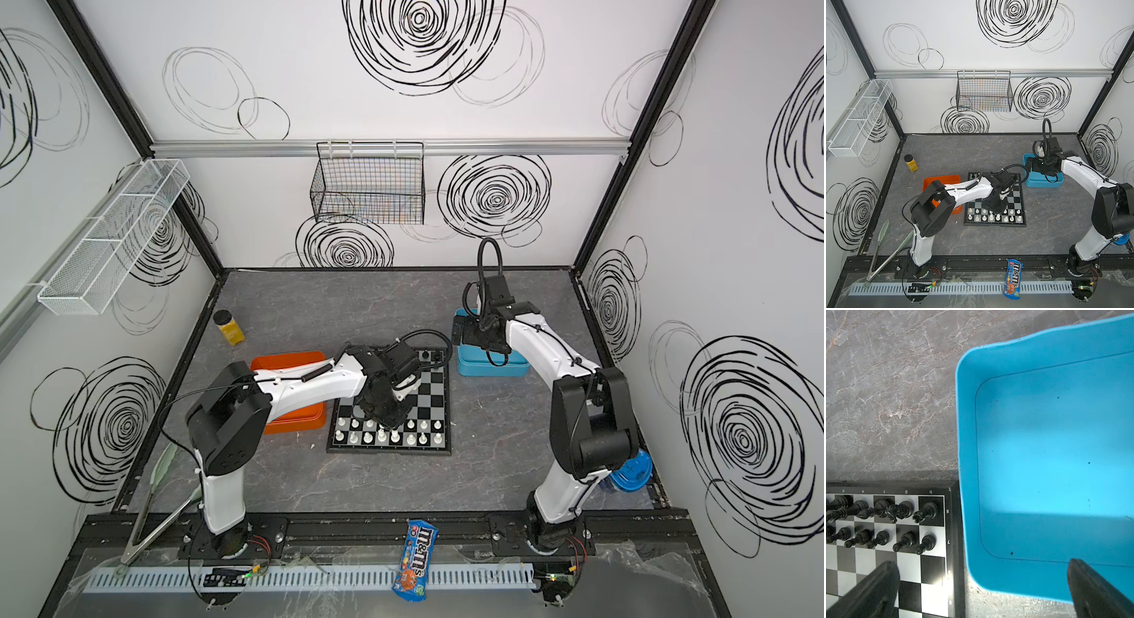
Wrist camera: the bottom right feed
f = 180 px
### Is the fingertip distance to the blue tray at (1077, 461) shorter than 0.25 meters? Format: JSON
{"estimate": true}

